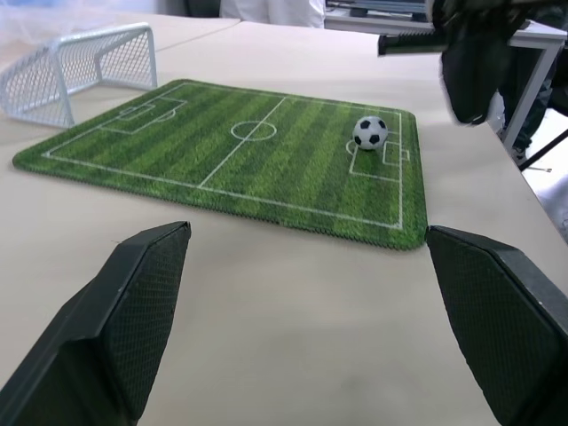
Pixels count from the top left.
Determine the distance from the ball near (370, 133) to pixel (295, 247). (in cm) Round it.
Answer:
12 cm
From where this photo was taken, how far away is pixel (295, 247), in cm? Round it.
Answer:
16 cm
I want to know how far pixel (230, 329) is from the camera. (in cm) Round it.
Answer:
12 cm
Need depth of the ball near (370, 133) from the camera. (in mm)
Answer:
233 mm
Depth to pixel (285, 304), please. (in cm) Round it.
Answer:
13 cm
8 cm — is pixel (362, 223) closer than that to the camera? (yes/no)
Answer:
No
